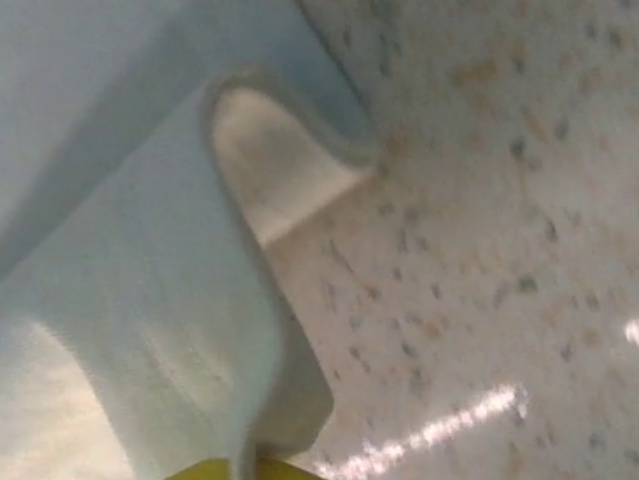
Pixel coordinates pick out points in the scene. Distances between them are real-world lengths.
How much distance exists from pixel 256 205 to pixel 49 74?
4.8cm

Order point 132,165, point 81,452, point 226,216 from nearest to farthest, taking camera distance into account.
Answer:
point 226,216
point 132,165
point 81,452

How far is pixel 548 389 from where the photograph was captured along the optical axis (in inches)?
5.17

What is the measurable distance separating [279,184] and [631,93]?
0.058m

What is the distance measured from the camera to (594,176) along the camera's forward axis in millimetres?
118

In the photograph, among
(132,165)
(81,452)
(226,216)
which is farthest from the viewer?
(81,452)

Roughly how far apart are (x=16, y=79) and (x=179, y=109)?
37mm

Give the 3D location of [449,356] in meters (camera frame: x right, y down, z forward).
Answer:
(0.024, 0.022, 0.133)

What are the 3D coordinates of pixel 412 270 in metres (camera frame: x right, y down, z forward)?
(0.017, 0.006, 0.128)

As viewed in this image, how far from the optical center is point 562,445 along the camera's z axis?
0.441ft

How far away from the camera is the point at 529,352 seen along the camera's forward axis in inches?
5.11

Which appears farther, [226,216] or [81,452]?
[81,452]

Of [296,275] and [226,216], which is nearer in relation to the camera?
[226,216]

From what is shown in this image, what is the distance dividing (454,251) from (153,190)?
5.4cm

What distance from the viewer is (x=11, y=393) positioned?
0.136 m

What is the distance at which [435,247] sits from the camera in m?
0.126

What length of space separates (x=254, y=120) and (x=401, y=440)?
71 millimetres

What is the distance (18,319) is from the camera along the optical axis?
13.0 centimetres

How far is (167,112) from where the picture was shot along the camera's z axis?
4.94 inches

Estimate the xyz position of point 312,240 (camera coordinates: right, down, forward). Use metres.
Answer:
(-0.002, 0.000, 0.130)

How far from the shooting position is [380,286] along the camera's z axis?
5.13 inches

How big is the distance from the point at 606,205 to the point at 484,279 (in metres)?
0.023

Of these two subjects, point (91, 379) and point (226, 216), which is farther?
point (91, 379)
